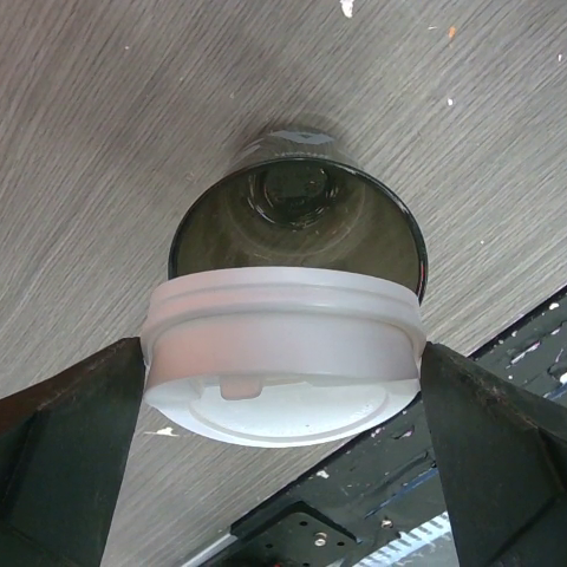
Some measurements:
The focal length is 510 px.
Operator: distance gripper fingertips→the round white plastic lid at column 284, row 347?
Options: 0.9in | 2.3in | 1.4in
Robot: 1.4in
